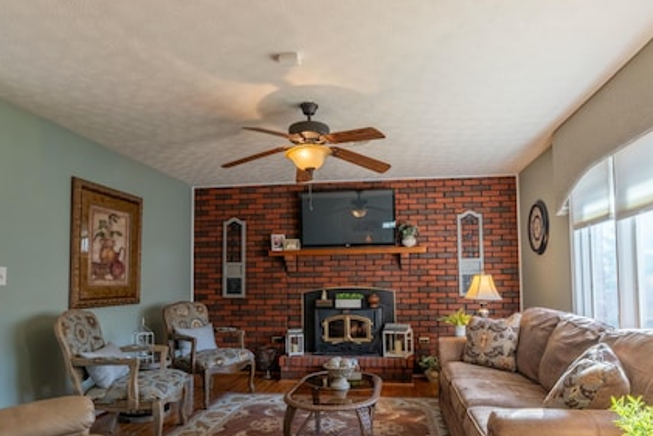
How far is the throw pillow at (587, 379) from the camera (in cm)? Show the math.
Edges: (548, 391), (630, 391)
True size ≈ 35.8 cm
Size in the image = 630 - 548 = 82 px
Focal length ≈ 400 px
Depth = focal length × true size / size in the image = 400 × 35.8 / 82 = 174.6 cm
